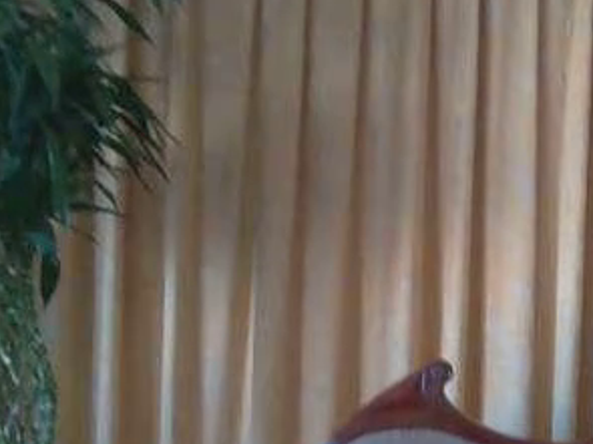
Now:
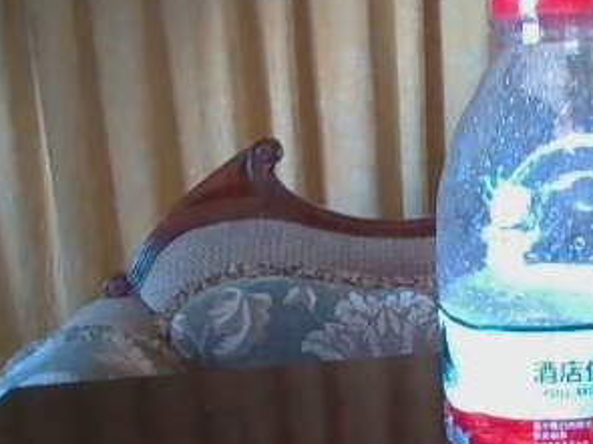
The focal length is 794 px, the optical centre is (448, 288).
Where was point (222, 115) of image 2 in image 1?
[400, 331]
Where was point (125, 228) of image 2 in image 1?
[306, 422]
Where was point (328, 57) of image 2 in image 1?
[496, 287]
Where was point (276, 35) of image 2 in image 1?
[454, 265]
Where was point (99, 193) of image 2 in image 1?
[288, 388]
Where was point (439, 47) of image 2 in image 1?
out of view
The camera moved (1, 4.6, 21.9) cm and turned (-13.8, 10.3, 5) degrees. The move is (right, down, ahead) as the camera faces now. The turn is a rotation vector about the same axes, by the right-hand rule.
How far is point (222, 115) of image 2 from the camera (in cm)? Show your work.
Same point in image 1: (400, 331)
Lens distortion: small
Without the rotation = (400, 331) rotated by (13.8, -10.3, -5) degrees = (247, 147)
Disparity in y = 147 - 115 = 32 px
Pixels from centre = 147 - 288 = -141 px
Depth = (focal length * move down - pixels from centre * move ahead) / disparity = (794 * 4.6 - (-141) * 21.9) / 32 = (3652.4 - (-3087.9)) / 32 = 6740.3 / 32 = 210.6 cm
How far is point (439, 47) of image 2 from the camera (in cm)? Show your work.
Same point in image 1: out of view, so can't triangulate
Depth ~ 216.0 cm
